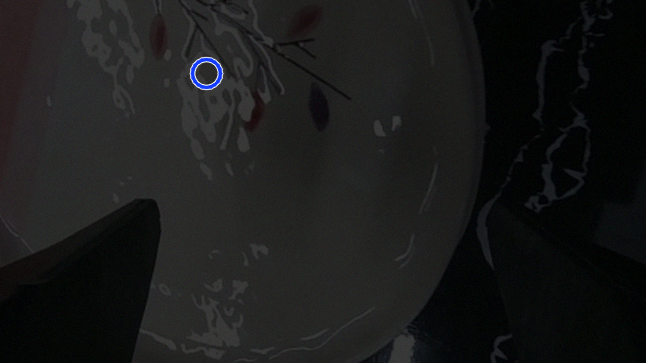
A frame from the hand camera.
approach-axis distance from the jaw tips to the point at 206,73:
5.3 centimeters
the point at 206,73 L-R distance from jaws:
Left by 3.7 centimeters
